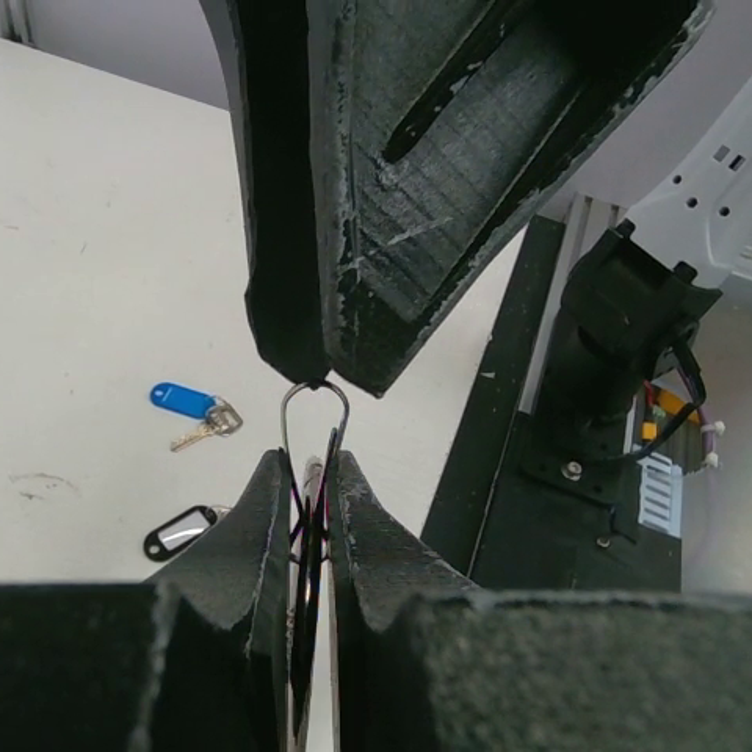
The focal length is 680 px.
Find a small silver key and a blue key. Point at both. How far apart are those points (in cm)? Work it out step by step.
Small silver key: at (221, 423), depth ~ 47.2 cm
Blue key: at (176, 398), depth ~ 48.3 cm
Offset in the image plane ~ 3.8 cm
Depth offset = 48.3 - 47.2 = 1.1 cm
Distance = sqrt(offset in the image plane**2 + depth offset**2) = sqrt(3.8**2 + 1.1**2) = 4.0 cm
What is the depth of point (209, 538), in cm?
9.5
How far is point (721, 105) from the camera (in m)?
0.643
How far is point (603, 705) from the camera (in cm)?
3.0
